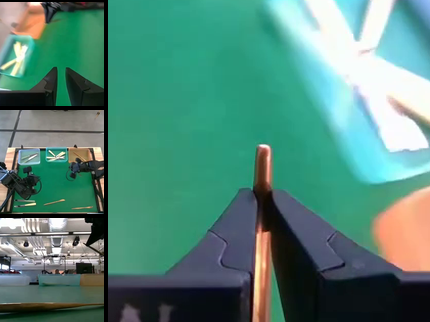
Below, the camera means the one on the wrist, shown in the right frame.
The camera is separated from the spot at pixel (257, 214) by 8.9 cm.
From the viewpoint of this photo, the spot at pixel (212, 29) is 35.1 cm away.
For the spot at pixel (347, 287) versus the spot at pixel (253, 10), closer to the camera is the spot at pixel (347, 287).
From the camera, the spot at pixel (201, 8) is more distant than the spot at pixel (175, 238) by 8.7 cm.
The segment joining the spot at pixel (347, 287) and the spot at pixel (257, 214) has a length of 3.9 cm.
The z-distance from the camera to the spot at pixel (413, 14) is 41.0 cm.
